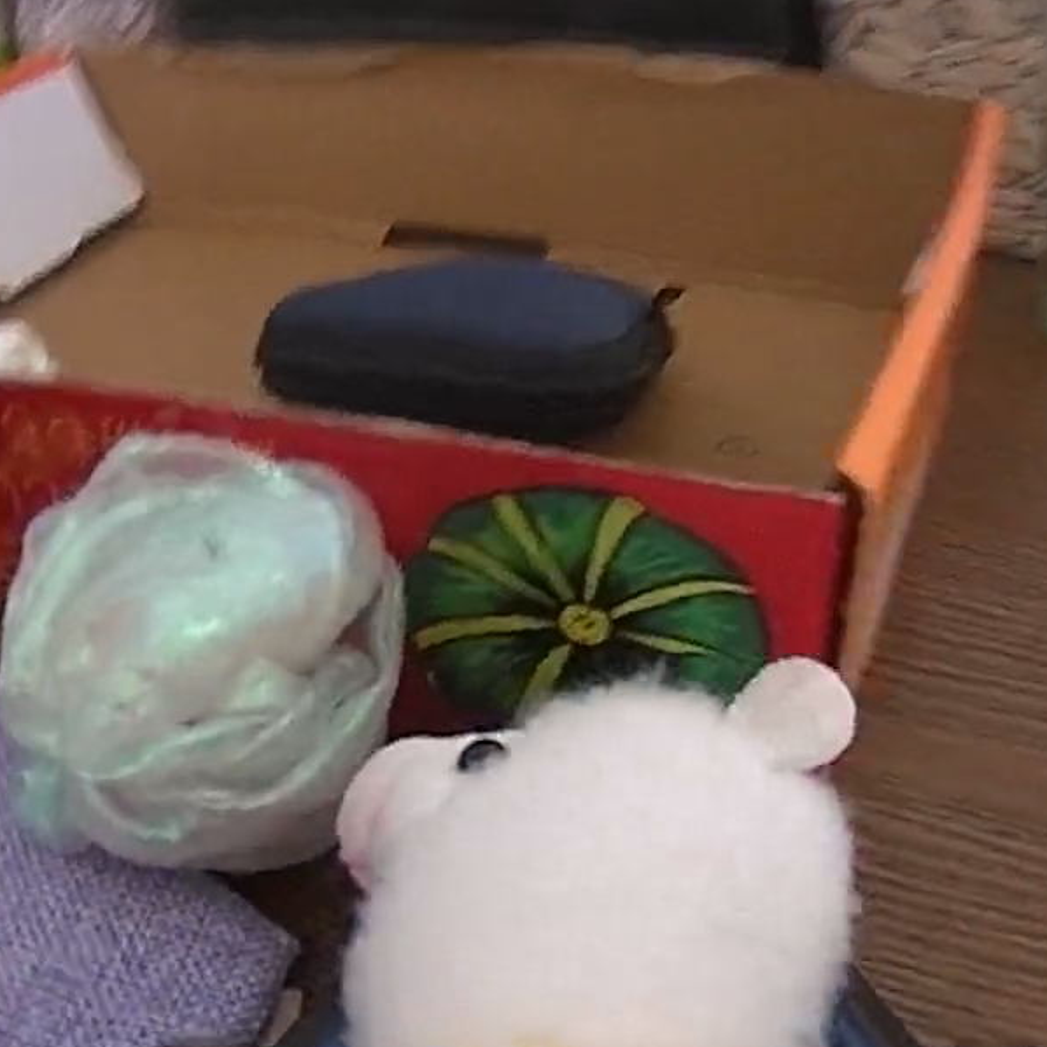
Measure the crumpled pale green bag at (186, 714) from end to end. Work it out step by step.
True size ≈ 6.0 cm
Endpoints: (158, 867), (238, 447)
Apparent size = √((238 − 158)² + (867 − 447)²) = 428 px
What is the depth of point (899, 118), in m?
0.33
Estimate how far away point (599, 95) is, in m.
0.36
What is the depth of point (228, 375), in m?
0.35
